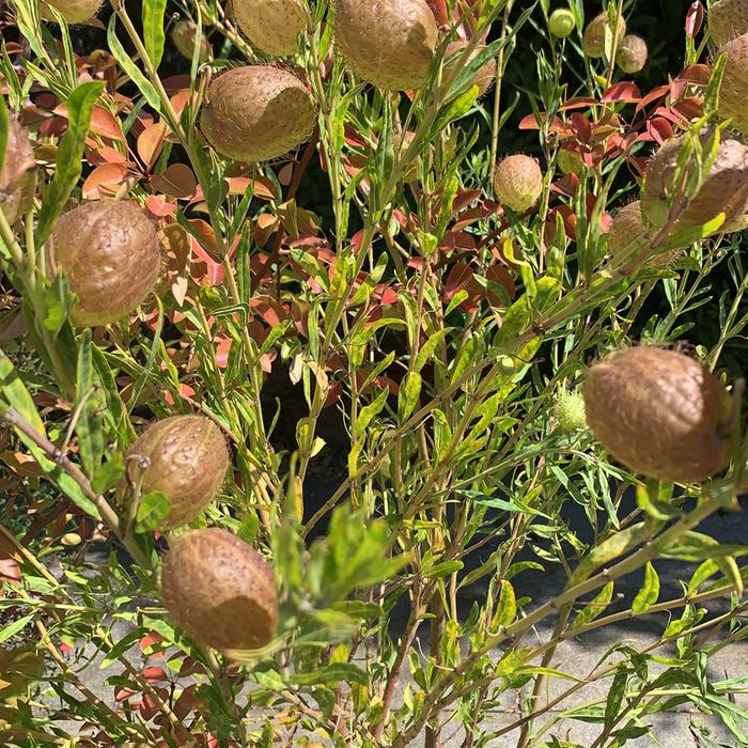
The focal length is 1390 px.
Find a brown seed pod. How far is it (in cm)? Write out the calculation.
Pixel: (659, 414)
Edges: (590, 369), (729, 458)
Span in the image = sqrt((729 - 590)^2 + (458 - 369)^2) = 165 px
Physical span ≈ 6.5 cm
Depth = focal length * physical span / span in the image = 1390 * 6.5 / 165 = 54.8 cm
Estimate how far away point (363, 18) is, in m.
0.66
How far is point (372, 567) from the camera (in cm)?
49.5
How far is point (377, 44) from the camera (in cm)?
66.1
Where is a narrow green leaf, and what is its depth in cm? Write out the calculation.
Pixel: (68, 156)
Edges: (41, 244), (92, 81)
Span in the image = sqrt((92 - 41)^2 + (244 - 81)^2) = 171 px
Physical span ≈ 7.0 cm
Depth = focal length * physical span / span in the image = 1390 * 7.0 / 171 = 56.9 cm
